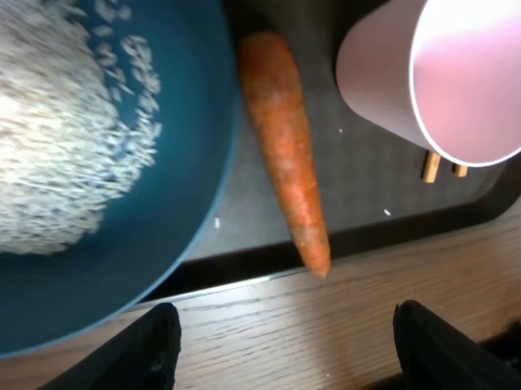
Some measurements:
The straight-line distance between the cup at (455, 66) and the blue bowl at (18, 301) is 23cm.
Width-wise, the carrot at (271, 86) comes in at 2cm.
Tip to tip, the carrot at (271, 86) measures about 13cm.
